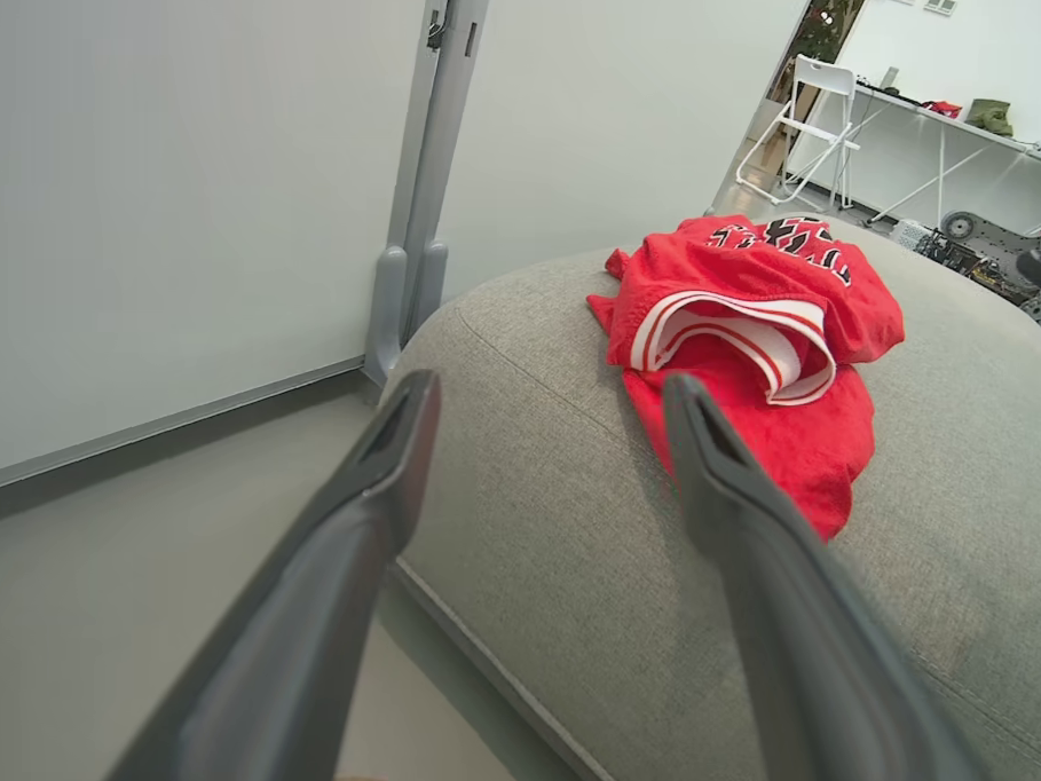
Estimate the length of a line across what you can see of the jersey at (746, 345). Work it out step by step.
Physical span ≈ 15.8 cm
Edges: (620, 290), (870, 400)
Span in pixels = √((870 − 620)² + (400 − 290)²) = 273 px
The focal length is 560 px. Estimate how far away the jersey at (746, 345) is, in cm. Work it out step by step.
Distance from the camera = focal length × physical span / span in pixels = 560 × 15.8 / 273 = 32.4 cm
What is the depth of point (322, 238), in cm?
59.7
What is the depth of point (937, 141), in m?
3.31
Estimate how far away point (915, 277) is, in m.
0.79
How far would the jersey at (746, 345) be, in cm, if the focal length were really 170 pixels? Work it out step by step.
Distance from the camera = focal length × physical span / span in pixels = 170 × 15.8 / 273 = 9.8 cm
